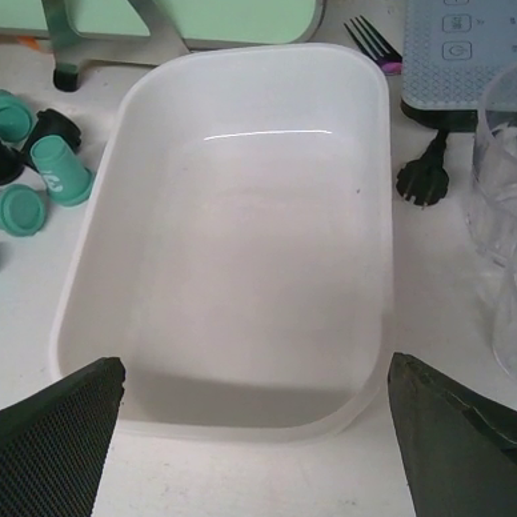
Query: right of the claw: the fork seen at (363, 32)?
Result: Yes.
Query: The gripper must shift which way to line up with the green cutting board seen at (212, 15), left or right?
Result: Left.
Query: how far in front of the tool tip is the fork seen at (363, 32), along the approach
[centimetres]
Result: 34 centimetres.
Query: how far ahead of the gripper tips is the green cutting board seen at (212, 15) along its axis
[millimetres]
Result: 295 millimetres.
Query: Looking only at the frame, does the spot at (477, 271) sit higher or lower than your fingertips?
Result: Higher.
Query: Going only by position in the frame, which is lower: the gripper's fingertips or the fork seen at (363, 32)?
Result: The gripper's fingertips.
